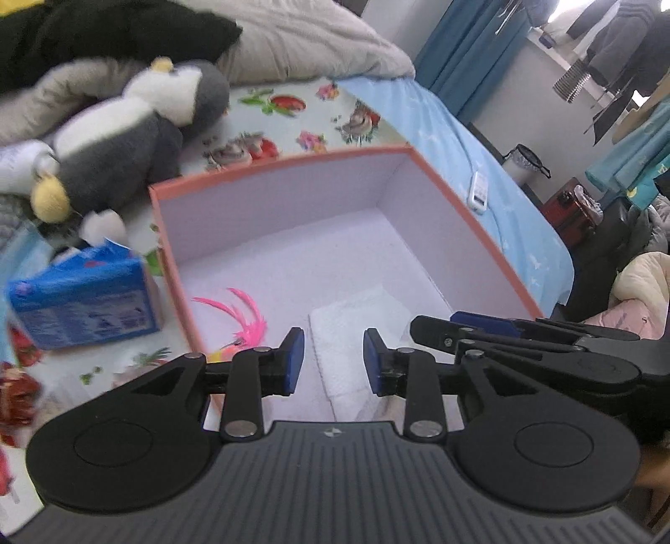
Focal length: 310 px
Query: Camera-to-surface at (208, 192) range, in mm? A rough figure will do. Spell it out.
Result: two hundred forty-nine millimetres
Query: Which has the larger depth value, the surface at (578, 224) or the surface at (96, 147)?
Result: the surface at (578, 224)
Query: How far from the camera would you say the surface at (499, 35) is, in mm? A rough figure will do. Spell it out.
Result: one thousand four hundred thirty millimetres
